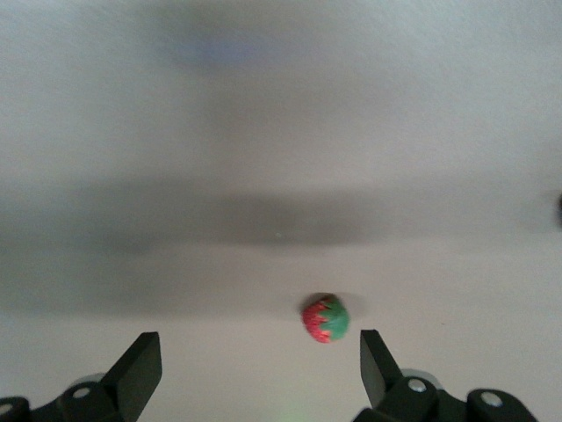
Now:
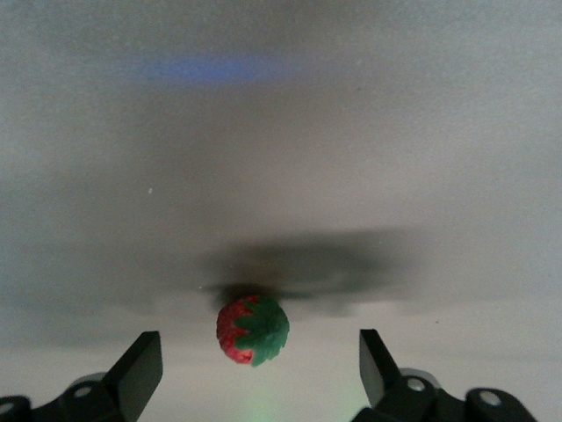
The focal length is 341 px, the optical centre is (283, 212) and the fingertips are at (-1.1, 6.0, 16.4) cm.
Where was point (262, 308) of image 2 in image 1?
[335, 306]
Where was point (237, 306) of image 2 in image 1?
[319, 304]
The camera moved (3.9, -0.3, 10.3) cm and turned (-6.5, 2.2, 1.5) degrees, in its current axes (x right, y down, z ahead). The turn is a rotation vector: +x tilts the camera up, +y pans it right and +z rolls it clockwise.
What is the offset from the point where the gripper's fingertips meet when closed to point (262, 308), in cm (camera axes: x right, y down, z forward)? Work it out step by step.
Same point in image 1: (335, 306)
Lens distortion: small
Corrected for the turn = (335, 306) rotated by (6.5, -2.2, -1.5) degrees = (322, 264)
Shift in x = 322 - 262 = 60 px
Pixels from centre = 322 - 283 = 39 px
Depth = (focal length · move right - pixels from centre · move ahead) / shift = (341 · 3.9 - 39 · 10.3) / 60 = (1329.9 - 401.7) / 60 = 928.2 / 60 = 15.5 cm
Right of the camera = (x - centre x) · depth / focal length = (262 - 283) · 15.5 / 341 = -1.0 cm
Down from the camera = (y - centre y) · depth / focal length = (308 - 212) · 15.5 / 341 = 4.4 cm
From the fingertips = (right, down, depth) - fingertips = (-1.0, 4.4, 15.5) - (-1.1, 6.0, 16.4) = (0.1, -1.6, -0.9) cm
Would the fingertips close on that exact spot? maybe
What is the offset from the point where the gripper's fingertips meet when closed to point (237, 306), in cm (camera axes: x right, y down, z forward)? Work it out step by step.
Same point in image 1: (319, 304)
Lens distortion: small
Corrected for the turn = (319, 304) rotated by (6.5, -2.2, -1.5) degrees = (307, 263)
Shift in x = 307 - 237 = 70 px
Pixels from centre = 307 - 283 = 24 px
Depth = (focal length · move right - pixels from centre · move ahead) / shift = (341 · 3.9 - 24 · 10.3) / 70 = (1329.9 - 247.2) / 70 = 1082.7 / 70 = 15.5 cm
Right of the camera = (x - centre x) · depth / focal length = (237 - 283) · 15.5 / 341 = -2.1 cm
Down from the camera = (y - centre y) · depth / focal length = (306 - 212) · 15.5 / 341 = 4.3 cm
From the fingertips = (right, down, depth) - fingertips = (-2.1, 4.3, 15.5) - (-1.1, 6.0, 16.4) = (-1.0, -1.7, -0.9) cm
Would the fingertips close on that exact spot? no
